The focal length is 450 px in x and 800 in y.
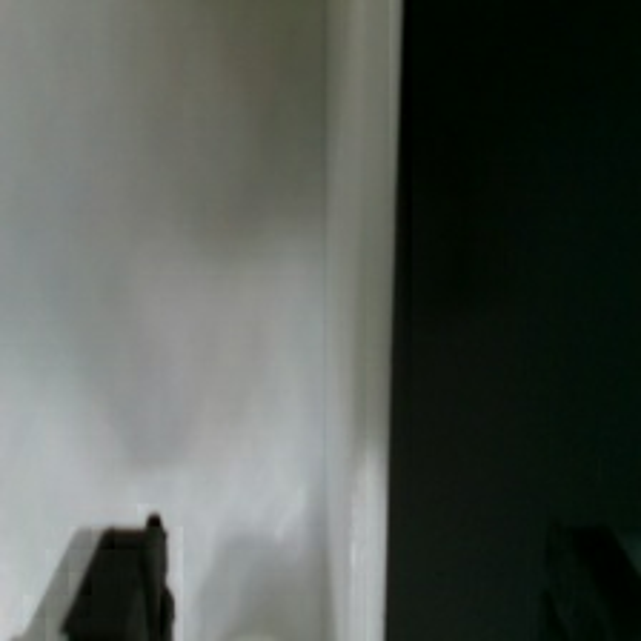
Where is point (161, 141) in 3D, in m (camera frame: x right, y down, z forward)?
(-0.032, -0.019, 0.088)

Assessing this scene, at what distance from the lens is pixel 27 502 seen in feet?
0.305

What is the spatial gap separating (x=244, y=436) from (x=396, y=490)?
40 millimetres

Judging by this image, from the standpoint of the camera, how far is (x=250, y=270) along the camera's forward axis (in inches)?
3.72

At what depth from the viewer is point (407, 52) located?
0.096 metres

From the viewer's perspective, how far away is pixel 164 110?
0.285ft

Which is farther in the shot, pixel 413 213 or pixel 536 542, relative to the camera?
pixel 536 542

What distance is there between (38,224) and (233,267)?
0.118ft

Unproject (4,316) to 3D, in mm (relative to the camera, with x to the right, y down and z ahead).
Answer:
(-61, 0, 87)

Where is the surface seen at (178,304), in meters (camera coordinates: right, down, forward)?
(-0.030, -0.001, 0.093)

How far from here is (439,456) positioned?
115 millimetres

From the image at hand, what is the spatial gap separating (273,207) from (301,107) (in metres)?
0.013

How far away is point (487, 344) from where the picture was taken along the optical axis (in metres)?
0.112

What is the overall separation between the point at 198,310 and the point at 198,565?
34mm

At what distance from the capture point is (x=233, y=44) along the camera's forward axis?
87 millimetres

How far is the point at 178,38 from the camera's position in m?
0.085

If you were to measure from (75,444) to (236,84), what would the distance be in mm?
53

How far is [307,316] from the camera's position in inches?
3.87

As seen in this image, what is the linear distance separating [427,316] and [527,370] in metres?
0.029

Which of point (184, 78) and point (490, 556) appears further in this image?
point (490, 556)

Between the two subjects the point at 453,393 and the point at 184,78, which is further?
the point at 453,393
